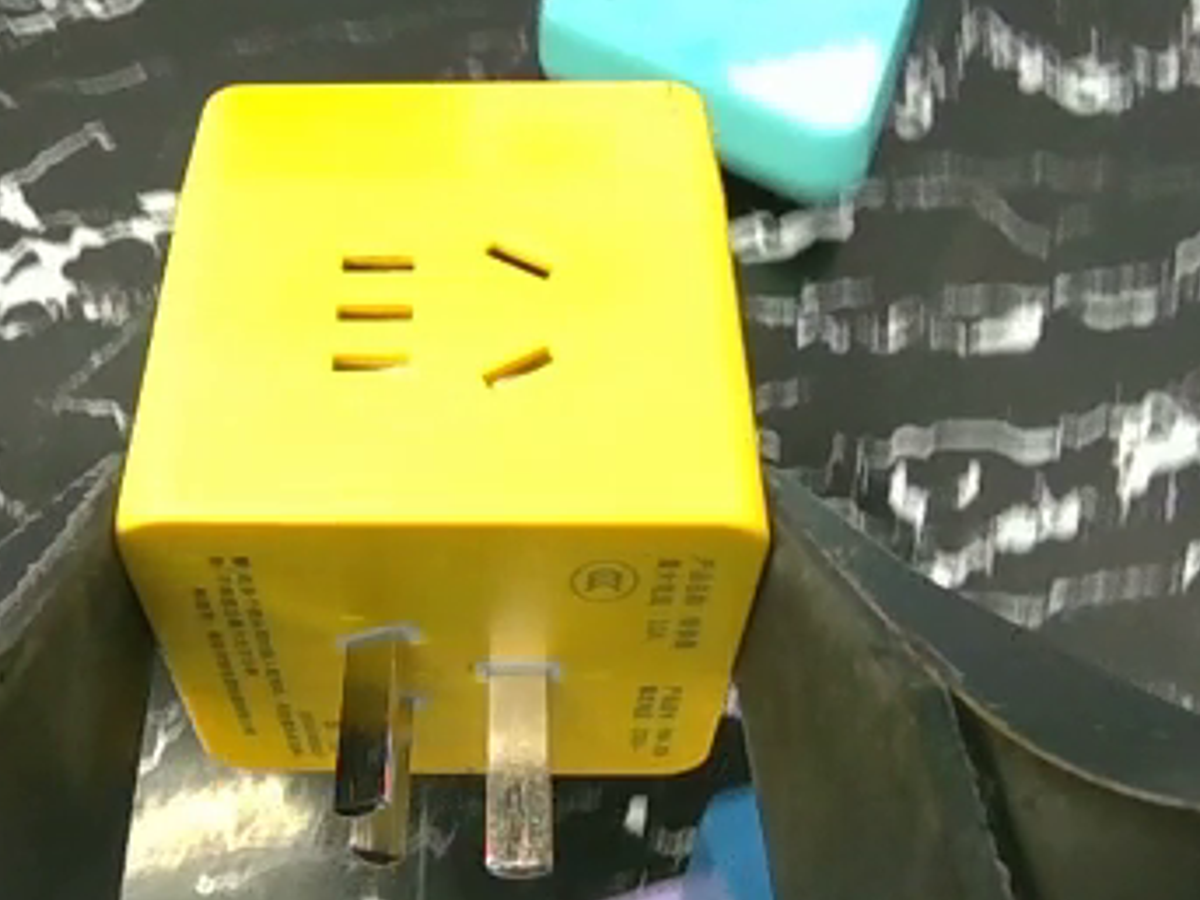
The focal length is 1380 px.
(1) Measured side to side, is the yellow plug larger than 2 cm?
A. Yes B. No
Solution: A. Yes
